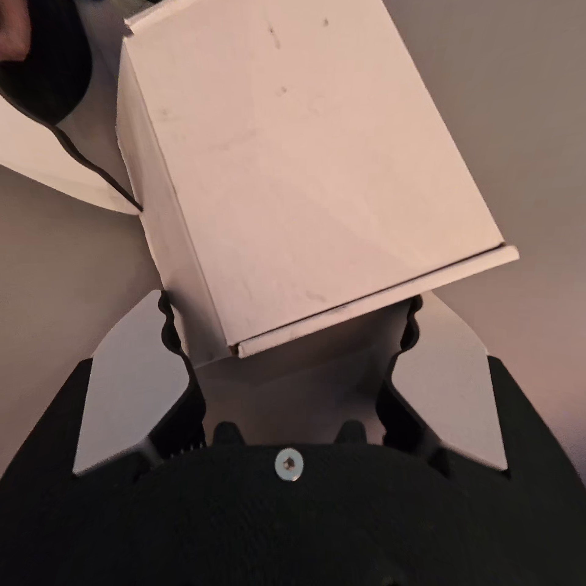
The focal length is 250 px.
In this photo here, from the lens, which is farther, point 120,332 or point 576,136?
point 576,136

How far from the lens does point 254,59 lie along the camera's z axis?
0.100 meters

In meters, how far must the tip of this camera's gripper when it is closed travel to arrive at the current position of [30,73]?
0.217

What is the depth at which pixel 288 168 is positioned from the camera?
0.095 metres

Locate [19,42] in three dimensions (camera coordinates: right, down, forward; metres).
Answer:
(-0.148, -0.136, 0.133)

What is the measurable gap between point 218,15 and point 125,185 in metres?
0.109

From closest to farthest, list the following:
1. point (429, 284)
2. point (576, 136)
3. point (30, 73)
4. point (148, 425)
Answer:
1. point (148, 425)
2. point (429, 284)
3. point (576, 136)
4. point (30, 73)

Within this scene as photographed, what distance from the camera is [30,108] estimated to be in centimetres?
16.4

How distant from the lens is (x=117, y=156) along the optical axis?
0.541 feet

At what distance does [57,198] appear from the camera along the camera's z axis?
167 millimetres

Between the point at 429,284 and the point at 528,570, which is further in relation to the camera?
the point at 429,284

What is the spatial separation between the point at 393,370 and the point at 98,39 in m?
0.282

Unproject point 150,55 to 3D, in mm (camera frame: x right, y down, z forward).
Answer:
(-61, -102, 106)

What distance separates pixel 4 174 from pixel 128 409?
22.4cm

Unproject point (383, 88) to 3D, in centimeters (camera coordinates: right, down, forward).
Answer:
(3.5, -7.9, 9.5)

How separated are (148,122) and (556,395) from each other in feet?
0.764

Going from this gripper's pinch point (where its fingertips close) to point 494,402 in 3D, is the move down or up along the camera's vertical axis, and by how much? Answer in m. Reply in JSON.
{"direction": "down", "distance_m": 0.036}

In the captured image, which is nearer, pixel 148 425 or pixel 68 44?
pixel 148 425

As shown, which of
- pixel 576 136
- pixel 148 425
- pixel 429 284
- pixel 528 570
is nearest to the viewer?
pixel 528 570

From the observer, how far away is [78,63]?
16.6cm

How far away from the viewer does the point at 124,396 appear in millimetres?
68

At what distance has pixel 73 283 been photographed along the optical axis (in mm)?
160

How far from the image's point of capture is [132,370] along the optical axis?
7.5 centimetres

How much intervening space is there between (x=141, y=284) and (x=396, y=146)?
6.17 inches

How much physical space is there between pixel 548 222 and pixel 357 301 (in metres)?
0.130

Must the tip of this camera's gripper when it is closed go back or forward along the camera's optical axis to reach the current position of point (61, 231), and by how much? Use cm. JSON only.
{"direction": "forward", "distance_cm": 1.9}

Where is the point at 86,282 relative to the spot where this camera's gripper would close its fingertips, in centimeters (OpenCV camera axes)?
(-13.2, 0.0, 1.4)
